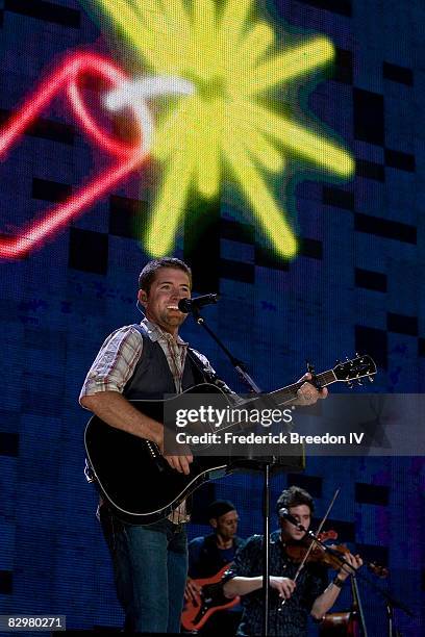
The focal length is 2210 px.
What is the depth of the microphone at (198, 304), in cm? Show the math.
Edges: (178, 307), (217, 299)
Real size across the line of sight ≈ 12.9 cm
Size in the image = √((217 - 178)² + (307 - 299)²) = 40 px
Depth = focal length · real size / size in the image = 2210 · 12.9 / 40 = 712.7 cm
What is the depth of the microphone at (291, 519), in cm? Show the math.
Edges: (279, 509), (304, 531)
Real size across the line of sight ≈ 17.1 cm
Size in the image = √((304 - 279)² + (531 - 509)²) = 33 px
Depth = focal length · real size / size in the image = 2210 · 17.1 / 33 = 1145.2 cm
